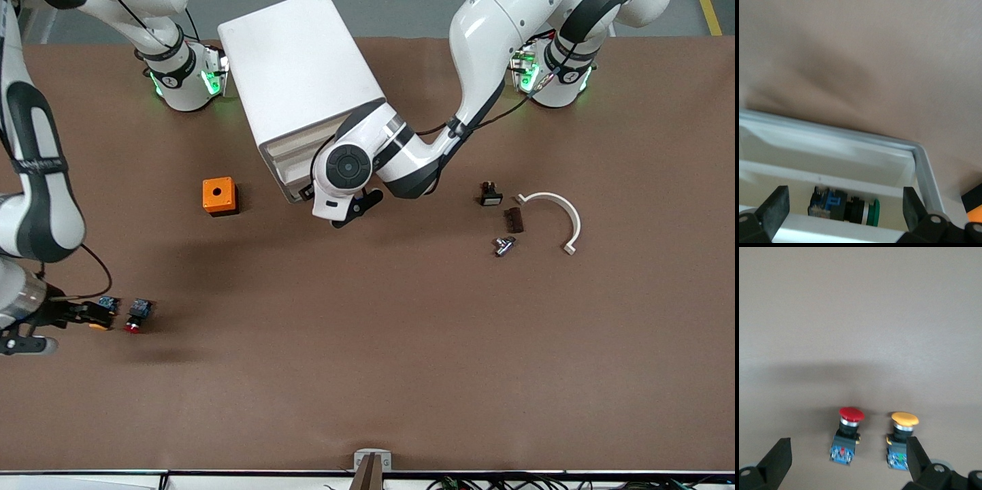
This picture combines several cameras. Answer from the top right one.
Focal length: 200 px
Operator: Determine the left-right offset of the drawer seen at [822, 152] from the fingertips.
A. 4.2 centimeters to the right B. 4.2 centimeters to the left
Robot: B. 4.2 centimeters to the left
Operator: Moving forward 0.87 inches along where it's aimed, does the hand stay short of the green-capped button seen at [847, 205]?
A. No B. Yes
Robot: B. Yes
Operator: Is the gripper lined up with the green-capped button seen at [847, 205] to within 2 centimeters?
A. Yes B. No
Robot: B. No
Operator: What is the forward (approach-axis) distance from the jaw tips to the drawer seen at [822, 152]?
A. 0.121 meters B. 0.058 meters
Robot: A. 0.121 meters
